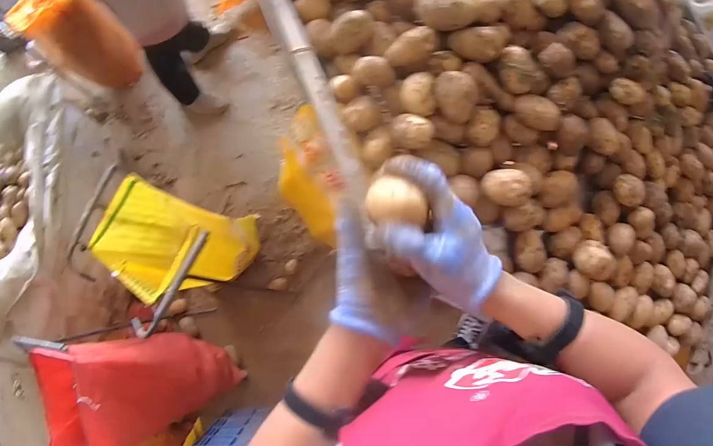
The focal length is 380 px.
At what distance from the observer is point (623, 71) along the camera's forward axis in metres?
0.469

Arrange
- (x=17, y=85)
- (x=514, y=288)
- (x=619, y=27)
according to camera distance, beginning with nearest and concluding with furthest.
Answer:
(x=514, y=288), (x=619, y=27), (x=17, y=85)

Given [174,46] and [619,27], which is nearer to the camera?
[619,27]

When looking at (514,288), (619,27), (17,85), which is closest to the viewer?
(514,288)

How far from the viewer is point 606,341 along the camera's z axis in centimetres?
26.4

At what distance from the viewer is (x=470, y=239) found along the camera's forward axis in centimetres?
29.5

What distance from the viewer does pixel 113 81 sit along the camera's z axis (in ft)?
4.602

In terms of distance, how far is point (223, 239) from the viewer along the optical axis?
1.017 m

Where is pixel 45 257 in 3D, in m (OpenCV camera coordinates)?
(-0.921, 0.095, 0.823)

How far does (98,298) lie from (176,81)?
0.866m

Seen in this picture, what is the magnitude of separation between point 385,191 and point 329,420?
206mm

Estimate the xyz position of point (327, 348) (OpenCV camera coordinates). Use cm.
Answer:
(-2.5, 10.8, 31.0)

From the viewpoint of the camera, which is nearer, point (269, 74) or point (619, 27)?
point (619, 27)

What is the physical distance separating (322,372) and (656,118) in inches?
27.23

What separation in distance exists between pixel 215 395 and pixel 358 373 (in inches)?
42.02

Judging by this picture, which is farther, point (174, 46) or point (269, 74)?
point (269, 74)

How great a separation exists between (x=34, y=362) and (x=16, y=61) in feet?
6.797

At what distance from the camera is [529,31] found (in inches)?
18.69

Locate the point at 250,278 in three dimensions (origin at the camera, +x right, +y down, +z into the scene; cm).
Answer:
(-39.4, 20.3, 134.6)

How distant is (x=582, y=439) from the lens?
7.01 inches

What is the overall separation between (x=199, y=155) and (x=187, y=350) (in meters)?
0.777

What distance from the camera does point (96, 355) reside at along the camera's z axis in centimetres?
68.1

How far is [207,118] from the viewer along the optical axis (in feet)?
4.608
